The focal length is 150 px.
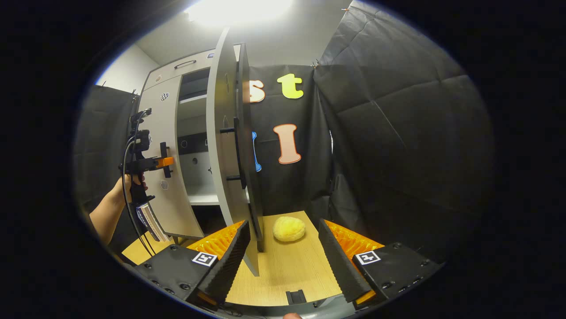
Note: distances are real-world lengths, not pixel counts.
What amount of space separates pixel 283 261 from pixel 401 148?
0.714 m

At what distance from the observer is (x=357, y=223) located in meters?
0.798

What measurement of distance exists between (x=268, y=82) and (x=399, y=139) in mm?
1061

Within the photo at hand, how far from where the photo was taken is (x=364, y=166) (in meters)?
0.655

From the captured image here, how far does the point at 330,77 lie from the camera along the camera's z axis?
2.397ft

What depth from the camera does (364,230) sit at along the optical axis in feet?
2.341

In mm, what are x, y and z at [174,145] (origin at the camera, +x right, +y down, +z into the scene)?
(-401, -73, 405)

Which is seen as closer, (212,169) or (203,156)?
(212,169)

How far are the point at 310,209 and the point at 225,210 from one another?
1027 millimetres

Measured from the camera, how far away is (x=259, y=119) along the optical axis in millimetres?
1025

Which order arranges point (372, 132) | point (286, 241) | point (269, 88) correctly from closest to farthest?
point (372, 132)
point (286, 241)
point (269, 88)

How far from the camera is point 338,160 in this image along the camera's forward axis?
1.000m

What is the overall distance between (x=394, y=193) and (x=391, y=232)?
24.5cm

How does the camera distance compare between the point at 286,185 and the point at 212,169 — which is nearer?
the point at 212,169

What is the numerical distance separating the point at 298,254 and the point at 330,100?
1006 mm

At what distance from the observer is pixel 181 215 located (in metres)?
0.454

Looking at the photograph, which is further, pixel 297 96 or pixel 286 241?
pixel 297 96

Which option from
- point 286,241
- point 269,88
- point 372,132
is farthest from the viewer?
point 269,88

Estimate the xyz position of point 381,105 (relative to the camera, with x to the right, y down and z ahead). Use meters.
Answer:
(0.370, -0.247, 0.411)

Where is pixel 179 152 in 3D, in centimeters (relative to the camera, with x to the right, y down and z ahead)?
(-66.4, -7.4, 73.0)

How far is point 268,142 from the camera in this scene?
1.049 m

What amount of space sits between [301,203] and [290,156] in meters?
0.448

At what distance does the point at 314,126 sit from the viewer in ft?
3.511
